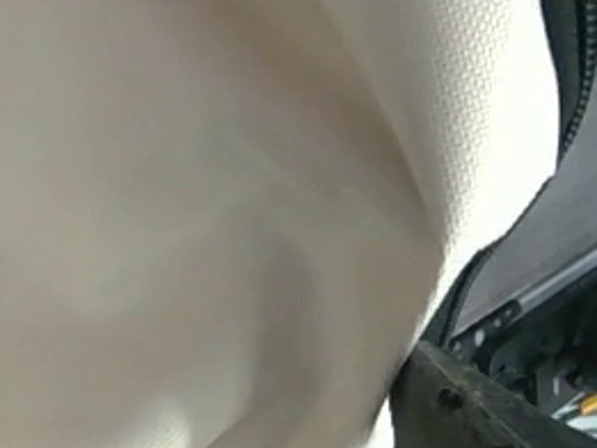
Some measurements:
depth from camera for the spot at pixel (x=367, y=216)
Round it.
Somewhere near 0.16 m.
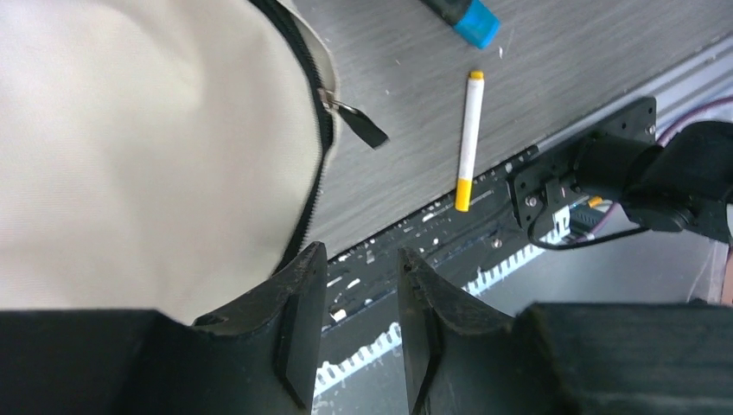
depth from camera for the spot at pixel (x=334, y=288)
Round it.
Somewhere near 0.33 m.
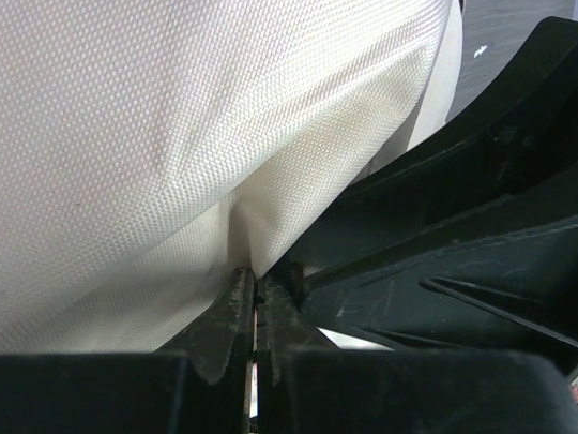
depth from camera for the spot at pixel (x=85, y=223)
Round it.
Somewhere near 0.10 m.
